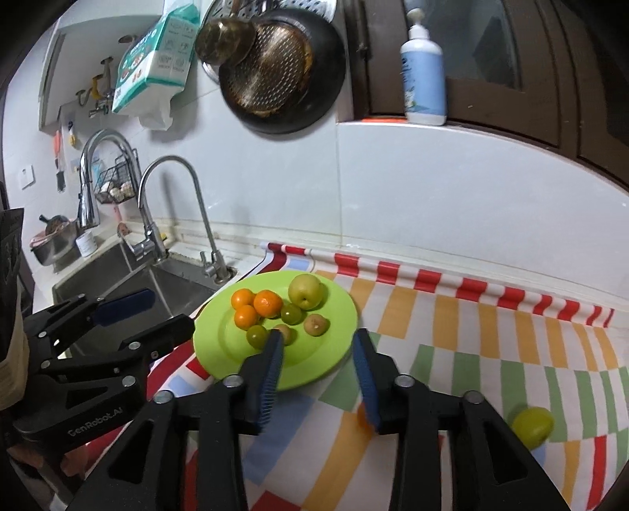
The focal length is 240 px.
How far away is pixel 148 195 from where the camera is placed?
62.2 cm

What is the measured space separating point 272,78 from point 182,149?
1.070ft

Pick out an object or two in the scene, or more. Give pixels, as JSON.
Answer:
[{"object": "yellow-green fruit", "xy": [533, 427]}]

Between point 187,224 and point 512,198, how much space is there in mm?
710

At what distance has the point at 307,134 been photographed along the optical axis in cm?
33.2

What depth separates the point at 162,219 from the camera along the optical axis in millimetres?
642

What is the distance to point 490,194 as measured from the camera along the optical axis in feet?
0.850

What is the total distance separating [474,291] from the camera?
31.5cm

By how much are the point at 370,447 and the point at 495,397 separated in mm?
152

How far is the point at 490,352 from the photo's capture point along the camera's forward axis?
0.242 meters

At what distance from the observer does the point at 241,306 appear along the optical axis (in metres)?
0.314

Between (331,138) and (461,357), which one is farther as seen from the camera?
(331,138)

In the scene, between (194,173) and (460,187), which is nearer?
(460,187)

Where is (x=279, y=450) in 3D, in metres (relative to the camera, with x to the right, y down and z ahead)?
(-0.036, 0.168, 0.178)

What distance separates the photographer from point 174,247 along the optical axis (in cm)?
59.2

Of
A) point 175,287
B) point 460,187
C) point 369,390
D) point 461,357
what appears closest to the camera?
point 369,390

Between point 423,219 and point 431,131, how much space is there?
128 mm

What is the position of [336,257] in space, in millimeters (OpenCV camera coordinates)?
(31, -21, 399)
